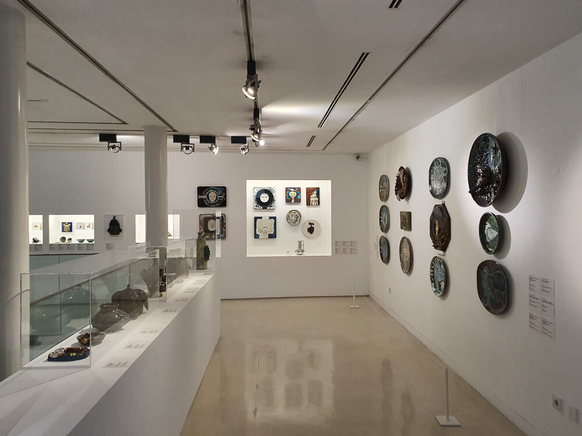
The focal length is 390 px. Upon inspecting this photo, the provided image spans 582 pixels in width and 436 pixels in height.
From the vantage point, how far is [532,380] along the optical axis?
3.01 m

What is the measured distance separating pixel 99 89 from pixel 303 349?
12.1ft

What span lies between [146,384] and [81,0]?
2.14 m

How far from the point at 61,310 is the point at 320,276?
629cm

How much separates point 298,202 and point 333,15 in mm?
6146

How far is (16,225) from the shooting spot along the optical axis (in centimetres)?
215

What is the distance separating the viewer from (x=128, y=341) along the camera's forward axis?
2459mm

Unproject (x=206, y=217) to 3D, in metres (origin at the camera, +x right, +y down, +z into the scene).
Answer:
(-1.58, -0.01, 7.38)

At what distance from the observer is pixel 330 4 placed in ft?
6.90

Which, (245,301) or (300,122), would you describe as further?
(245,301)

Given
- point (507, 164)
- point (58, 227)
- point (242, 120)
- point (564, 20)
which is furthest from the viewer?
point (58, 227)

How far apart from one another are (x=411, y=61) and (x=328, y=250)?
5.60m

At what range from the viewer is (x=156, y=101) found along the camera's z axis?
4.06 meters

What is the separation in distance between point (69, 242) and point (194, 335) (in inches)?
190

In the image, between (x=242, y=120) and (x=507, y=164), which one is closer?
(x=507, y=164)

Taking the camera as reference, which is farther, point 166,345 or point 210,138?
point 210,138

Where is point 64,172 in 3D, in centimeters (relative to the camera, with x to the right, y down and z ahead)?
(-421, -84, 730)

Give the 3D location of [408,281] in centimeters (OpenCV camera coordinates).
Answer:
(170, 91, 569)

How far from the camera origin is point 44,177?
7.27 m

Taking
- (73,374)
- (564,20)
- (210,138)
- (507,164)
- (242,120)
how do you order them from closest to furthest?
(73,374)
(564,20)
(507,164)
(242,120)
(210,138)

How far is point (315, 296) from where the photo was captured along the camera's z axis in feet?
26.0

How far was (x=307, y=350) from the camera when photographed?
4941mm

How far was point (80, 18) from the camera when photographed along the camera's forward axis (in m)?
2.27
